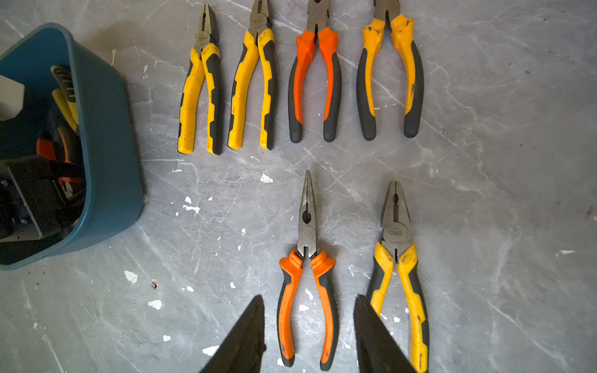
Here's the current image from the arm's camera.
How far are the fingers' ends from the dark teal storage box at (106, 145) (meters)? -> The distance from the fingertips to the dark teal storage box at (106, 145) is 0.268 m.
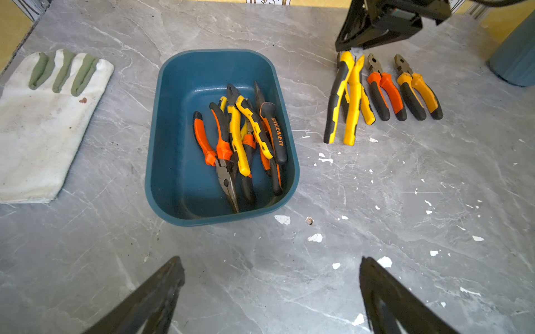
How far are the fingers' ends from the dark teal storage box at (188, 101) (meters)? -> The distance from the fingertips to the dark teal storage box at (188, 101) is 0.296 m.
